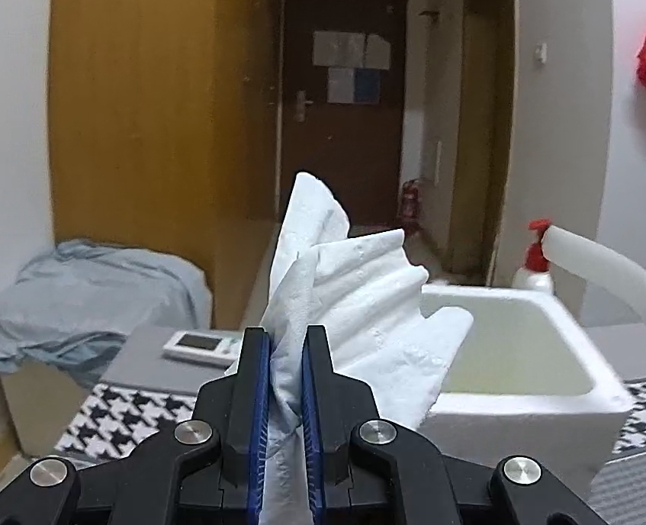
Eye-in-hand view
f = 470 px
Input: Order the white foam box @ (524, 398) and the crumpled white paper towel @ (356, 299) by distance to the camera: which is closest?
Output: crumpled white paper towel
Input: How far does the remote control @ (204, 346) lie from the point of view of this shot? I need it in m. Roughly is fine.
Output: 0.55
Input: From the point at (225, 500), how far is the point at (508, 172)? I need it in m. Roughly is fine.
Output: 2.30
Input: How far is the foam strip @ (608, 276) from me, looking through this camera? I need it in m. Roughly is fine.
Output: 0.21
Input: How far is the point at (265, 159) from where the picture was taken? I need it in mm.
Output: 2948
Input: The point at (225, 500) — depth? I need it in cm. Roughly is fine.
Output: 6
